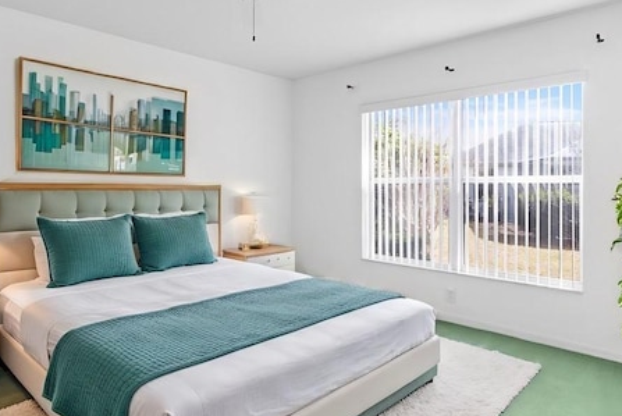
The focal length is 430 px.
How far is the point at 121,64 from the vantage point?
3.80 meters

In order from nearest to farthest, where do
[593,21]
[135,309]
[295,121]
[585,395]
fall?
[135,309] → [585,395] → [593,21] → [295,121]

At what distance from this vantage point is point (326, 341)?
2199 millimetres

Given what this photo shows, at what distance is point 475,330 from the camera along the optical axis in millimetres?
4102

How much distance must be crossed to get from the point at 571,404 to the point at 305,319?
175 centimetres

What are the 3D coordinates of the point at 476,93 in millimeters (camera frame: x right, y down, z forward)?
(1500, -1047, 4044)

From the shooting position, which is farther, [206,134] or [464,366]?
[206,134]

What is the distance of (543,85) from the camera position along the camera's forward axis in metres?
3.69

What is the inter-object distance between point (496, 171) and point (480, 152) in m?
0.23

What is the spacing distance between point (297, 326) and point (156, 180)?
2.47m

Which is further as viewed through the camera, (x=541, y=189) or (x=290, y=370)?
(x=541, y=189)

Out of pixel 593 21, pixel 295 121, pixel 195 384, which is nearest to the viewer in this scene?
pixel 195 384

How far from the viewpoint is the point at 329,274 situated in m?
5.29

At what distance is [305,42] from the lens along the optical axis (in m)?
4.05

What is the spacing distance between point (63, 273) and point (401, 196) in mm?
3269

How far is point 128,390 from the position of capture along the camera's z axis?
163cm

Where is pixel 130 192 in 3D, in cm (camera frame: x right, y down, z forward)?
(-163, -14, 377)

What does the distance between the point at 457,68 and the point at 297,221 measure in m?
2.60

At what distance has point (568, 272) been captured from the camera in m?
3.71

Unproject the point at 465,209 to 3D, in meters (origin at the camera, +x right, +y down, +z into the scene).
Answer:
(1.45, 0.01, 4.22)

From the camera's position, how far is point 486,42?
3.96 m

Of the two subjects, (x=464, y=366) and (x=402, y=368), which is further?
(x=464, y=366)

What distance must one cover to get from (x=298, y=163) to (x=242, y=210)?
114 cm
